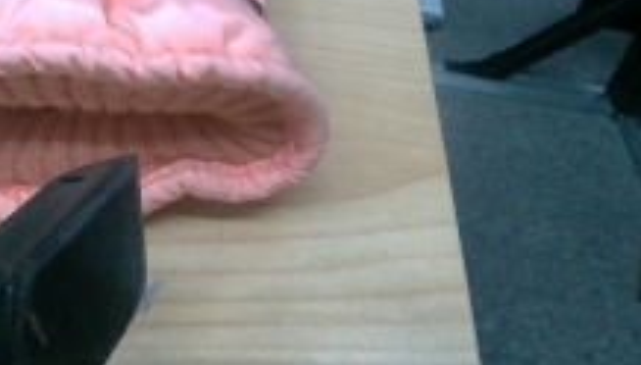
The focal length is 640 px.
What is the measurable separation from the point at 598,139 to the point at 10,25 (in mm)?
1248

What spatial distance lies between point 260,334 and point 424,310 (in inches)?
1.52

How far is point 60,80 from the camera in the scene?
118mm

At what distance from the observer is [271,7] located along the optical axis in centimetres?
23.2

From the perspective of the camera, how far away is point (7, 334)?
0.062 m

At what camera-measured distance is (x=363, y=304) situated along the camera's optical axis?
14.8 centimetres

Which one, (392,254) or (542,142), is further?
(542,142)

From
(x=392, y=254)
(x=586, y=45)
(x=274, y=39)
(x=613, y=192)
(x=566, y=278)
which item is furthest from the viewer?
(x=586, y=45)

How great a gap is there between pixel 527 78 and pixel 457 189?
0.394m

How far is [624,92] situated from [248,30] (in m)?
1.298

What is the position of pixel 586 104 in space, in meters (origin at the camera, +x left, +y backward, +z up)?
(-0.538, -1.278, 0.158)

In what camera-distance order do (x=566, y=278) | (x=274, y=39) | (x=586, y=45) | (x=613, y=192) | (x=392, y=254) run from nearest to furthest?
(x=274, y=39) → (x=392, y=254) → (x=566, y=278) → (x=613, y=192) → (x=586, y=45)

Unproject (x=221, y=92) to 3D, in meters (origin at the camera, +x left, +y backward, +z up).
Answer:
(0.019, -0.127, 0.018)

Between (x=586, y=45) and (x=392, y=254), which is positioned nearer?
(x=392, y=254)

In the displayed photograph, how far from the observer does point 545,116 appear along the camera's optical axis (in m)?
1.246

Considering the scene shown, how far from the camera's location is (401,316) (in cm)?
14.7

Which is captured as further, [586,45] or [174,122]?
[586,45]

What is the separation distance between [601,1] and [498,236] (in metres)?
0.524

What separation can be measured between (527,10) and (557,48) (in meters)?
0.385

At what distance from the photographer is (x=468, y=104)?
4.050ft

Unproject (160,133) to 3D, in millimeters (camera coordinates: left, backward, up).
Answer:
(36, -143, 11)

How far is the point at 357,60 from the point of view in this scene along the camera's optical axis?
0.712ft

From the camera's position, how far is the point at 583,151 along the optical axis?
118.4cm
